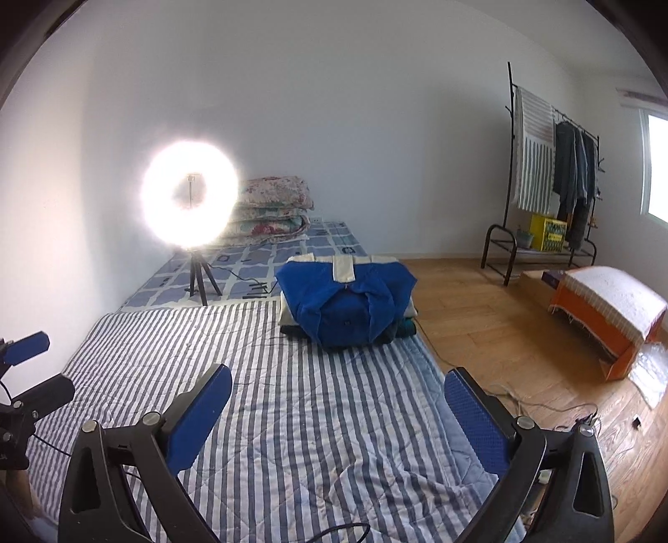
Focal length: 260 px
> I'd like the distance from the camera to the point at (249, 340).
(a) 103.7 in (b) 10.9 in (c) 48.9 in (d) 23.1 in
d
> If I'm looking through this camera, how far away is the point at (297, 473)?
(a) 41.3 in (b) 11.9 in (c) 6.4 in (d) 22.2 in
b
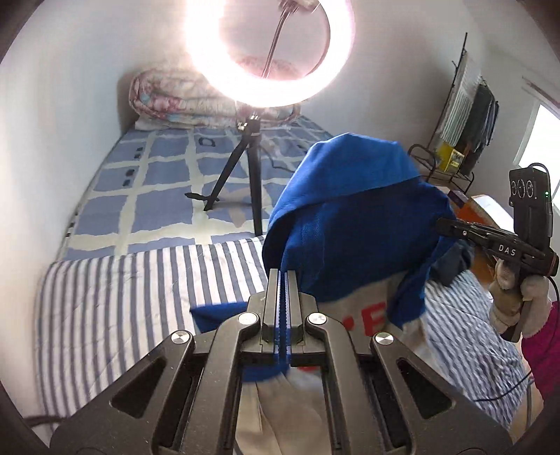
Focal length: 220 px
> I'd like the distance from the camera to the point at (123, 293).
(a) 2.6 in (b) 4.9 in (c) 9.1 in
c
> If I'm looking through this camera, how far away is the point at (282, 392)?
(a) 15.1 in (b) 7.4 in (c) 3.6 in (d) 1.8 in
b
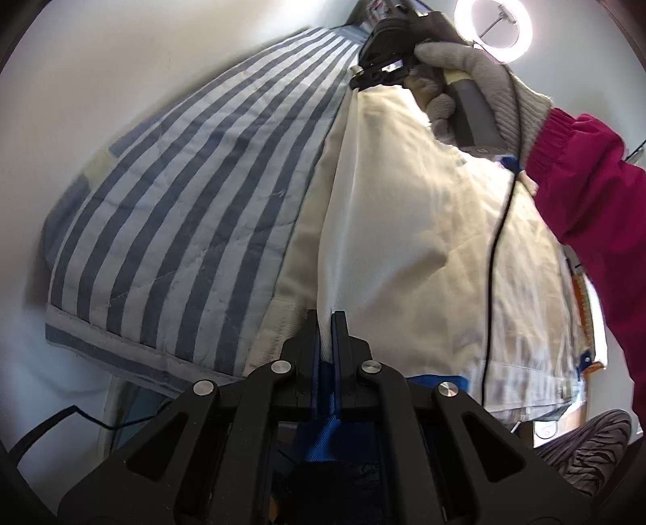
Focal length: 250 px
> I'd like the distance from the camera to the point at (272, 146).
(a) 7.1 in (b) 13.6 in (c) 50.2 in (d) 26.1 in
a
> If I'm looking through this camera, how far away is the point at (185, 290)?
(a) 19.8 in (b) 2.1 in (c) 4.5 in (d) 9.4 in
c
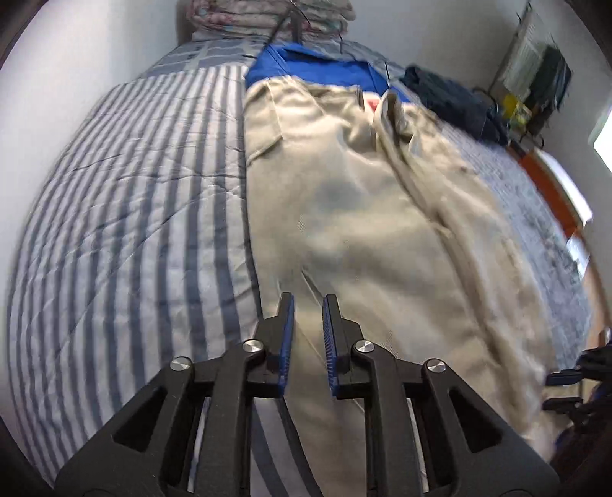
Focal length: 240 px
> I'd like the distance from the camera to the point at (357, 387).
(a) 5.3 in (b) 0.6 in (c) 2.6 in (d) 1.3 in
c
> If I'm looking through this camera, how far away is the point at (413, 249)?
(a) 1.6 in (b) 6.5 in (c) 3.2 in (d) 0.8 in
b
